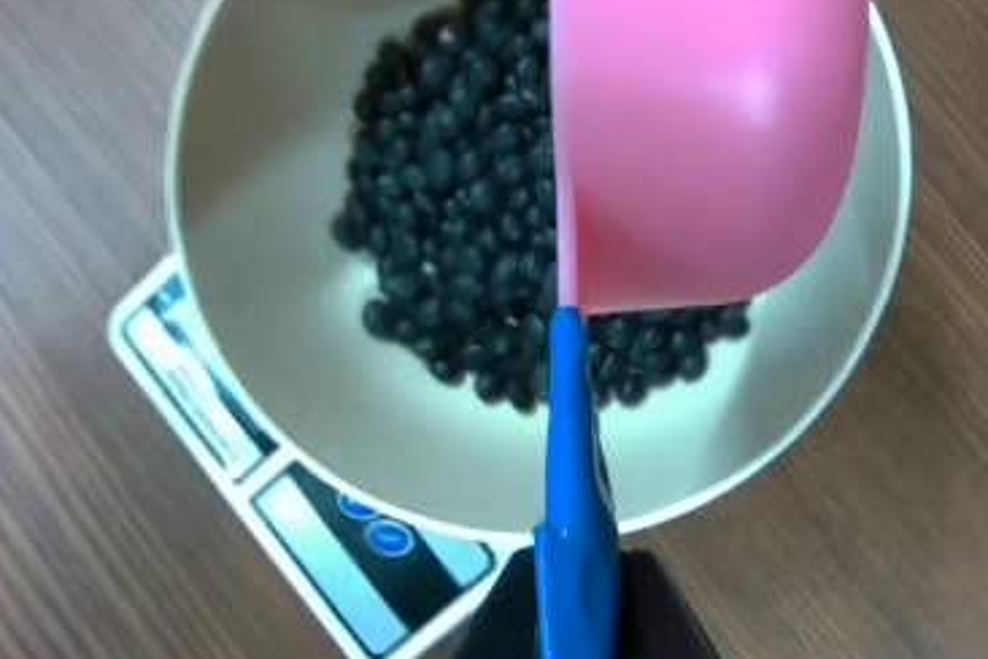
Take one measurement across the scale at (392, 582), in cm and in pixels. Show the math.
Physical span ~ 15.1 cm
Edge pixels: (112, 324), (449, 631)
Apparent span = sqrt((449 - 112)**2 + (631 - 324)**2) = 456 px
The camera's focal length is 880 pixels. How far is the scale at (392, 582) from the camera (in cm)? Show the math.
Distance = focal length * physical span / apparent span = 880 * 15.1 / 456 = 29.1 cm
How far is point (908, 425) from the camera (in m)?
0.284
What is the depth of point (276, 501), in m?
0.283
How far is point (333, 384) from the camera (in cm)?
22.6
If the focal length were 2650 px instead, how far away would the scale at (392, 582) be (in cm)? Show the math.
Distance = focal length * physical span / apparent span = 2650 * 15.1 / 456 = 87.8 cm
